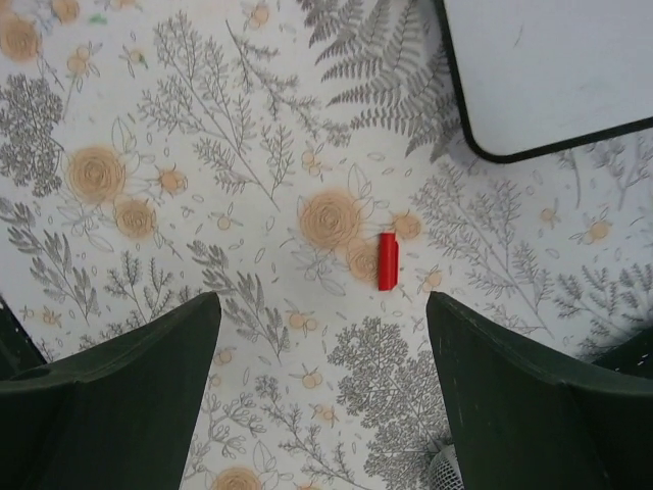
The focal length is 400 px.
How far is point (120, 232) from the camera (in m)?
0.290
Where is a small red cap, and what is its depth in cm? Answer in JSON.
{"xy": [388, 261], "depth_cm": 28.9}
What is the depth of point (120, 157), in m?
0.286
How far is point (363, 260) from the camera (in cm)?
29.6
